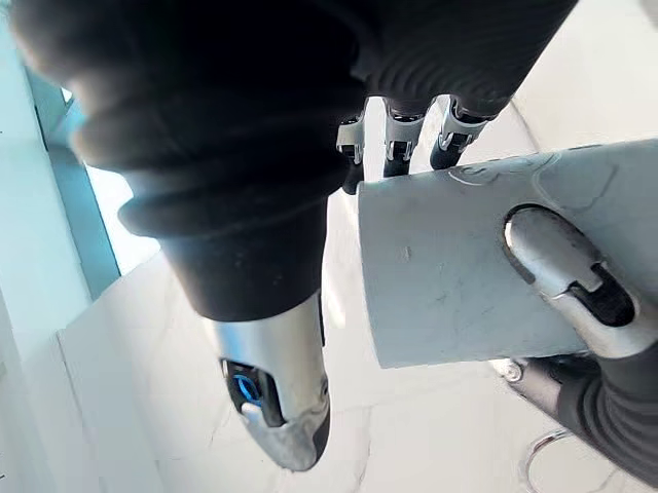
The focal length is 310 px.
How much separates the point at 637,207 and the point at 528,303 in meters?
0.04

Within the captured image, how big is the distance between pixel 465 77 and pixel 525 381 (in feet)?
0.51

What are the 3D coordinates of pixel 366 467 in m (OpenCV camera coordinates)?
(0.100, 0.466, 0.696)

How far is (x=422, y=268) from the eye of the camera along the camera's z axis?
0.12 m

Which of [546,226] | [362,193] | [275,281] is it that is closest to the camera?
[275,281]

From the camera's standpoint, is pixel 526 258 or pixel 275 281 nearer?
pixel 275 281

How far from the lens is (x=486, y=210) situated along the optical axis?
106 mm

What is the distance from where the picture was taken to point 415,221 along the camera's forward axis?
119 mm

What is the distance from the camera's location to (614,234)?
84 millimetres

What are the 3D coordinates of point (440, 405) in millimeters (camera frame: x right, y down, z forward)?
(243, 298, 636)

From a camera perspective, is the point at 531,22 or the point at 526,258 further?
the point at 526,258

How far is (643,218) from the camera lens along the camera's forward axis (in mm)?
81

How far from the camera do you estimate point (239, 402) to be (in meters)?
0.07

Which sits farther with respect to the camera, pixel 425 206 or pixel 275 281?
pixel 425 206

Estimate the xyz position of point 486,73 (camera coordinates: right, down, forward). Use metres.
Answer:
(0.047, -0.053, 0.088)

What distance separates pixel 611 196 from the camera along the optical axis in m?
0.09

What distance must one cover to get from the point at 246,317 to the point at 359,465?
2.592 ft

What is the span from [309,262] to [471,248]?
69 mm

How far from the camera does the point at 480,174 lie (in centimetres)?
11.7

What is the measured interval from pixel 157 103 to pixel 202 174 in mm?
12

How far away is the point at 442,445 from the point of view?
634 millimetres

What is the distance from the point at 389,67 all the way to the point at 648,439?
0.13m

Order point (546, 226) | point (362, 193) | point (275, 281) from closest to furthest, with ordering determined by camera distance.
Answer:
point (275, 281), point (546, 226), point (362, 193)
